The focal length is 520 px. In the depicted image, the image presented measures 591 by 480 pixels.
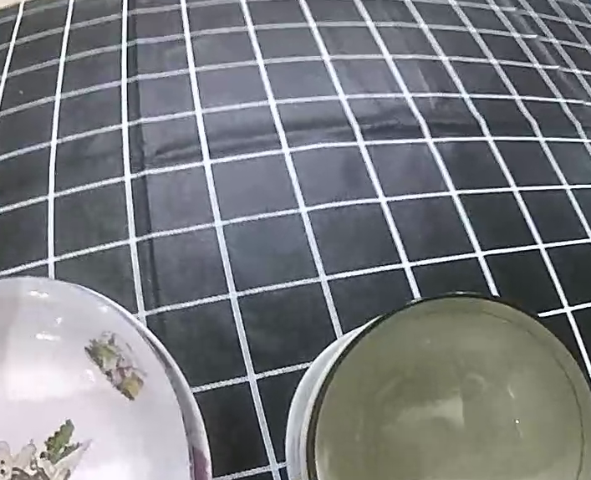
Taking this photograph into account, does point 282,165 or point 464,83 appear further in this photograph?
point 464,83

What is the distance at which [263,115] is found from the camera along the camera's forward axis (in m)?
0.348

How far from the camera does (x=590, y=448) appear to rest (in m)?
0.156

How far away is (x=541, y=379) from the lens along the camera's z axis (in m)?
0.173

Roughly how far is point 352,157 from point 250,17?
172 mm

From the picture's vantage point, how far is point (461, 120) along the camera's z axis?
1.219 feet

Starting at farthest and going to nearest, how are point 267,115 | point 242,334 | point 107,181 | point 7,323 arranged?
point 267,115 → point 107,181 → point 242,334 → point 7,323

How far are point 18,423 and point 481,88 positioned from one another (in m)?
0.403

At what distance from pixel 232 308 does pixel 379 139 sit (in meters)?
0.159

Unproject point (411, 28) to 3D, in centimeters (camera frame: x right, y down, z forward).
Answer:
(9.7, -19.4, 42.6)

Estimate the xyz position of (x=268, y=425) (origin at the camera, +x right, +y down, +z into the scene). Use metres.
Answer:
(-0.014, 0.091, 0.241)

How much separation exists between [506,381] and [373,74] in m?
0.276

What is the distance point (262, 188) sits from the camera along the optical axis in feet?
1.033

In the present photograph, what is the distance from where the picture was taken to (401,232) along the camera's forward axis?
30.9 cm

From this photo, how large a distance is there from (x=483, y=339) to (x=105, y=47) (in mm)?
358

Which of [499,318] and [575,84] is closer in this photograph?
[499,318]

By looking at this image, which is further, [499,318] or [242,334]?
[242,334]

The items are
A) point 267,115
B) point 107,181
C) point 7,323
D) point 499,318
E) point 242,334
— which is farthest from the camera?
point 267,115

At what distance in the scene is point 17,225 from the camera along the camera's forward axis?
28.8cm

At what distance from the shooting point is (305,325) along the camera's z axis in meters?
0.271

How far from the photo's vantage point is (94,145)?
1.060ft

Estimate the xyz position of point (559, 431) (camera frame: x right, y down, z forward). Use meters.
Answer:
(0.101, 0.069, 0.166)

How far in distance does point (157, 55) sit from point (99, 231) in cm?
16.2
